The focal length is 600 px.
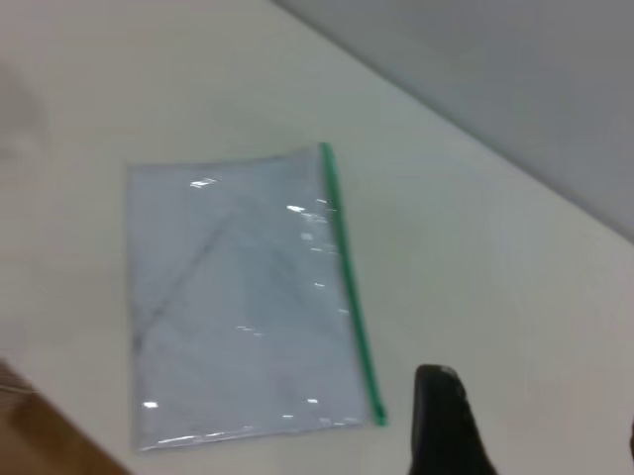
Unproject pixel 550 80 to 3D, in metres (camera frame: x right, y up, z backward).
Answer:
(0.260, 0.178, -0.664)

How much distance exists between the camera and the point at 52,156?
2.236ft

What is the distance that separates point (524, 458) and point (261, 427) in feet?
0.858

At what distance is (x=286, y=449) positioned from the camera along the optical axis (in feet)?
1.859

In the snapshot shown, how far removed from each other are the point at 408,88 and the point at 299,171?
0.204m

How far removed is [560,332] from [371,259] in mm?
224

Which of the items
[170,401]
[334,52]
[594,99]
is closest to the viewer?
[170,401]

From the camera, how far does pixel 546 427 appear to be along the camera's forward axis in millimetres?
619

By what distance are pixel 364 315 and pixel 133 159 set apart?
318 mm

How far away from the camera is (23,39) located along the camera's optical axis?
2.482 feet

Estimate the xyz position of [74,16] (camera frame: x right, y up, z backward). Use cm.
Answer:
(-30.7, 29.4, -78.8)

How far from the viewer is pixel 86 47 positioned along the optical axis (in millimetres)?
766

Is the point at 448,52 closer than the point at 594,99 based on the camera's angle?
No

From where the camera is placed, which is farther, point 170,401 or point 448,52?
point 448,52

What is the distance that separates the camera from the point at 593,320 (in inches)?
27.26

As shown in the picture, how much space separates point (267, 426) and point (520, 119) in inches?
18.16

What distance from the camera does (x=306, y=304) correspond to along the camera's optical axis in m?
0.643

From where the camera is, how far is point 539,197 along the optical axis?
2.525 feet

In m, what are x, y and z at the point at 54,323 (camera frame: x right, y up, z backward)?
(-0.250, -0.078, -0.591)

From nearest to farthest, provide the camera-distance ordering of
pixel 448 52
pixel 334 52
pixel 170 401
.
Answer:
1. pixel 170 401
2. pixel 448 52
3. pixel 334 52

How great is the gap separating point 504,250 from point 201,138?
0.387 meters

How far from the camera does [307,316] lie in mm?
637

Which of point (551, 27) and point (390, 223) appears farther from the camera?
point (390, 223)
